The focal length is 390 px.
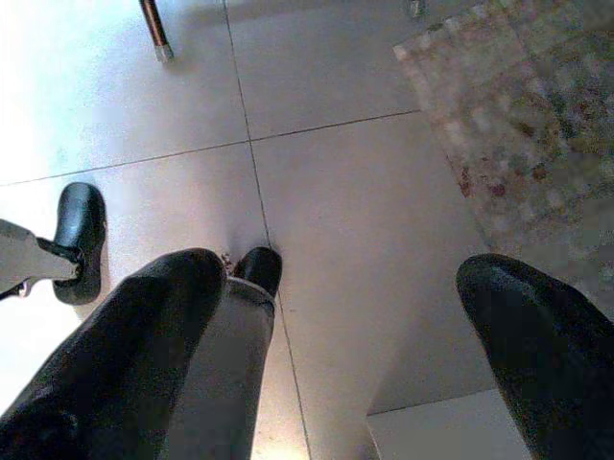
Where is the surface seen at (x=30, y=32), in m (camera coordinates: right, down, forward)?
(-0.431, -0.303, 0.599)

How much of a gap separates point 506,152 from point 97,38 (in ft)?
2.282

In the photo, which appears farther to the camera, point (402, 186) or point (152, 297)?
point (402, 186)

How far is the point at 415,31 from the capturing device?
64.1 centimetres

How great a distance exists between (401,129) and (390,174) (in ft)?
0.254

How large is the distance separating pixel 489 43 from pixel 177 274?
29.23 inches

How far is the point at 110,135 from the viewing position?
1.994ft

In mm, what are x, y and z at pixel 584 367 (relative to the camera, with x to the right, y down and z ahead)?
(44, 22, 61)

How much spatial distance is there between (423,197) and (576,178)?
28.1 centimetres

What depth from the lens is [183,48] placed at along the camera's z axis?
60.7 centimetres

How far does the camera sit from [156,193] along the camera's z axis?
612mm

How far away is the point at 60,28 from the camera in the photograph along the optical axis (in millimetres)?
600

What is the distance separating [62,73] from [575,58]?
2.806 feet

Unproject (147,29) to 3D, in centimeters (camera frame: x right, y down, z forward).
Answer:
(-25.2, -31.2, 60.6)

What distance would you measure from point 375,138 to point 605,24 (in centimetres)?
45.9

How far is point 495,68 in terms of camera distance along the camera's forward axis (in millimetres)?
658

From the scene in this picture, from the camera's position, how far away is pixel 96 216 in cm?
60.3

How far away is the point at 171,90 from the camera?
23.98 inches

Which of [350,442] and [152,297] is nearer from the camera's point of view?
[152,297]

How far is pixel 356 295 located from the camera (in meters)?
0.633
